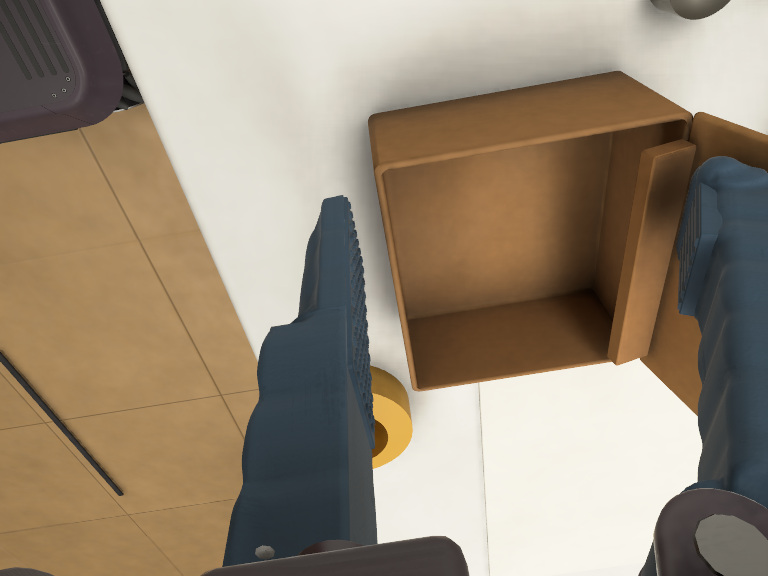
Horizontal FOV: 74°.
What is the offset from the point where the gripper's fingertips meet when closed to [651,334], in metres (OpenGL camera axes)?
(0.139, -0.044, -0.040)

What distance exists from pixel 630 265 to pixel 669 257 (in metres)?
0.02

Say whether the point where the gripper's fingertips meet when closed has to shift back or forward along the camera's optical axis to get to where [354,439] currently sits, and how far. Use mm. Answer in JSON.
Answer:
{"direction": "back", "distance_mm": 90}

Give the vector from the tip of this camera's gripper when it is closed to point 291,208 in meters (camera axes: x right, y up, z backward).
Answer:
(-0.038, 0.020, -0.061)

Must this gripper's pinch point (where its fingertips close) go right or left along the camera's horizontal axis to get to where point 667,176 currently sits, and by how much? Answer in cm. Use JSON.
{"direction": "right", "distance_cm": 11.7}

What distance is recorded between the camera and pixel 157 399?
64.73 inches

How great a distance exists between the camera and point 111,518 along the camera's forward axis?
204.6 cm

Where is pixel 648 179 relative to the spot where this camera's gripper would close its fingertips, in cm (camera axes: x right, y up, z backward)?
(10.9, 1.9, 1.4)

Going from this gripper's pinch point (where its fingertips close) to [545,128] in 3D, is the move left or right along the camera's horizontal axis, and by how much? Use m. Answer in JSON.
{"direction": "right", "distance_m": 0.072}

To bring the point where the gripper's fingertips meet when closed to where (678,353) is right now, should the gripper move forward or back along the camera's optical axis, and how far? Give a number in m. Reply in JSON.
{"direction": "forward", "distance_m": 0.028}

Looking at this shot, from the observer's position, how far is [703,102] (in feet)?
0.80

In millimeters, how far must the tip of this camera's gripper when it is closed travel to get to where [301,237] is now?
80

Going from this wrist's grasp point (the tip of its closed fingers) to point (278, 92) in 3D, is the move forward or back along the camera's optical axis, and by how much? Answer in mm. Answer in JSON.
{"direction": "forward", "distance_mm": 26}

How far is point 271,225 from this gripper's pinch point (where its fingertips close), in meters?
0.08

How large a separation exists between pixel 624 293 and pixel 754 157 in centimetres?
7.5

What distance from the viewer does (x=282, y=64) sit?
0.726ft

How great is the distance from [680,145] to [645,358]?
115 mm

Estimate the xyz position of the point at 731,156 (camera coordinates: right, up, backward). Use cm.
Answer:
(11.9, 4.5, -17.4)

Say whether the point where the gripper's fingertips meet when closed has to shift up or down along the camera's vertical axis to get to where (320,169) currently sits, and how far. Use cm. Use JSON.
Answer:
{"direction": "up", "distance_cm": 3.7}

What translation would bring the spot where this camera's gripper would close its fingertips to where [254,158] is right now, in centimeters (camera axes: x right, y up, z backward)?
(-5.2, 4.1, -4.4)
